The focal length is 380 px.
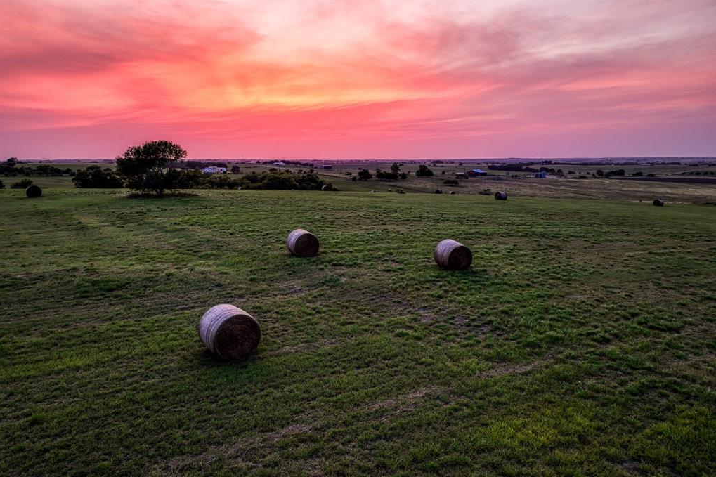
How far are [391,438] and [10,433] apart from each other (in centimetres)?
876

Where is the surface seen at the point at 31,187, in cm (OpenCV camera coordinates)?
(-4125, -647, 4816)

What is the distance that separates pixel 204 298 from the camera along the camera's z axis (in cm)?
1710

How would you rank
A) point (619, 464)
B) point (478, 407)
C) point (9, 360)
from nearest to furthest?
1. point (619, 464)
2. point (478, 407)
3. point (9, 360)

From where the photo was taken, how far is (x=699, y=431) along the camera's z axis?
28.7 ft

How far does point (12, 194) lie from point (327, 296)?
181 ft

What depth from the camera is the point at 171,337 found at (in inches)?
529

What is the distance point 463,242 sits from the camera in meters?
26.9

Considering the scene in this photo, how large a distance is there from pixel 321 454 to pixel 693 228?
124ft

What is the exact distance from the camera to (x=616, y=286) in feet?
60.9

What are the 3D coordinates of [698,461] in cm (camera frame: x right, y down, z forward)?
(707, 464, 790)

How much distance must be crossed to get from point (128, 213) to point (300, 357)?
32.3 m

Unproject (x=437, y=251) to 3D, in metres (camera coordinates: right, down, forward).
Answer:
(4.49, 0.76, 21.53)

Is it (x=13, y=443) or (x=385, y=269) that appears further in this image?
(x=385, y=269)

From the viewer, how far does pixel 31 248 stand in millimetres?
24436

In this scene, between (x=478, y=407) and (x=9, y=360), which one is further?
(x=9, y=360)

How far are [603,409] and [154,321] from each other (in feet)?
49.3

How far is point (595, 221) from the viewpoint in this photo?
115 feet

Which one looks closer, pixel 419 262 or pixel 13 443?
pixel 13 443

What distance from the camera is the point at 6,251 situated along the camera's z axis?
23.3 m

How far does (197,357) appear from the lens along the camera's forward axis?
1220cm

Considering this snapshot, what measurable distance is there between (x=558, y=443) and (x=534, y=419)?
2.57 ft

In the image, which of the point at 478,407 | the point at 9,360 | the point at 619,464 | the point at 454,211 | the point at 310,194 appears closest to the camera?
the point at 619,464
